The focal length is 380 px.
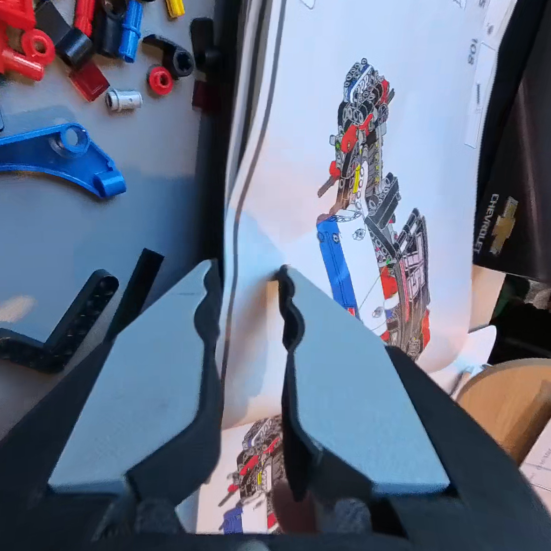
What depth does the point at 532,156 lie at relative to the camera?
0.295 metres

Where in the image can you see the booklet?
(361, 100)

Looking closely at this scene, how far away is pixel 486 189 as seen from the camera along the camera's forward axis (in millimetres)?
316

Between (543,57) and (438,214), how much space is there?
6.06 inches

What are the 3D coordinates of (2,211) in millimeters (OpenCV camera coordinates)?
(-80, -18, 106)

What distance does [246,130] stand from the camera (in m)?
0.130

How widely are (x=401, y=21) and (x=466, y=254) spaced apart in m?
0.152

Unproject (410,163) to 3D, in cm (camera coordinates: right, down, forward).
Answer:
(7.1, -5.9, 21.4)

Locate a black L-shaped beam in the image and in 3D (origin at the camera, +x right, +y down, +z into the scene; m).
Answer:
[64,325], at (-0.071, 0.017, 0.121)

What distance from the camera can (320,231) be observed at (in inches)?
6.66

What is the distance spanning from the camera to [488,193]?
0.314m

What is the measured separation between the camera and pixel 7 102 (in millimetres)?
101

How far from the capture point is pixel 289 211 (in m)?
0.153

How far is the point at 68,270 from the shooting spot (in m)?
0.123
